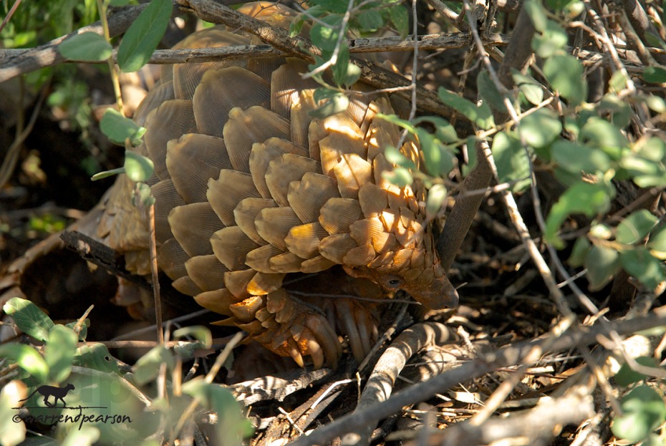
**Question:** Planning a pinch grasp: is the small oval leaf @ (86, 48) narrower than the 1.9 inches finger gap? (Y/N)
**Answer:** Y.

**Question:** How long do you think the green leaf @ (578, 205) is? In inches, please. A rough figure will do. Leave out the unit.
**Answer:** 2

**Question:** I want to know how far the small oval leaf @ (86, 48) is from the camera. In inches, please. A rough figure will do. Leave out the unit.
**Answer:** 25

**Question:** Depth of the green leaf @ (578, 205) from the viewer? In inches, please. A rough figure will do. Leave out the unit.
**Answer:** 22

